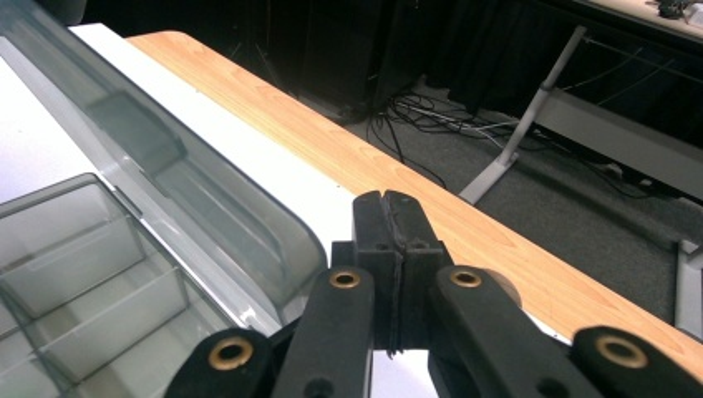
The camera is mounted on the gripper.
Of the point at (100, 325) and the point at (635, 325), the point at (635, 325) is lower.
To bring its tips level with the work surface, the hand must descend 0.134 metres.
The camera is 0.207 metres above the work surface.
